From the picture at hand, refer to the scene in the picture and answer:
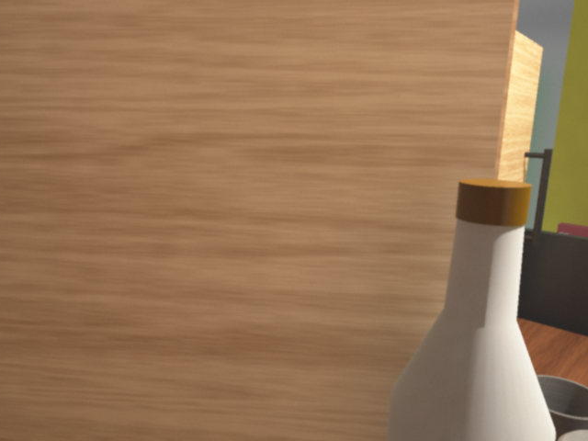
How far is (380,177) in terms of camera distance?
273mm

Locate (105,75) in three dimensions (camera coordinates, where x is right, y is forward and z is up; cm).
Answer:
(-11.0, 26.8, 8.4)

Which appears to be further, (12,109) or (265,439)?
(265,439)

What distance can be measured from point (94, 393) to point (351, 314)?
18.1 centimetres

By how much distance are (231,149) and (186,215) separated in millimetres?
49

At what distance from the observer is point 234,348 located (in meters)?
0.299

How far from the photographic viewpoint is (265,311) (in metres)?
0.293

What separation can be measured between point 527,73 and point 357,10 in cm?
51.7

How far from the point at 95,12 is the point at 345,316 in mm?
230

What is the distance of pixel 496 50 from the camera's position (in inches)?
10.11

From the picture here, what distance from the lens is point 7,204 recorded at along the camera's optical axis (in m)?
0.287

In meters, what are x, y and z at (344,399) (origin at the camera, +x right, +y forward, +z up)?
(0.032, 0.303, -0.113)

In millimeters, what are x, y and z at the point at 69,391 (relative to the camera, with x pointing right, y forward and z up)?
(-153, 312, -117)

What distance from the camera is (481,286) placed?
0.219 meters

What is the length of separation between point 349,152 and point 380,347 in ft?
0.395

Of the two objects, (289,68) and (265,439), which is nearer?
(289,68)

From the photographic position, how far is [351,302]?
0.289 metres

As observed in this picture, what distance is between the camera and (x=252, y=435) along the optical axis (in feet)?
1.022

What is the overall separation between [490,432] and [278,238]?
5.62 inches

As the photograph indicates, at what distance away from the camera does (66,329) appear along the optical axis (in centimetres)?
30.2
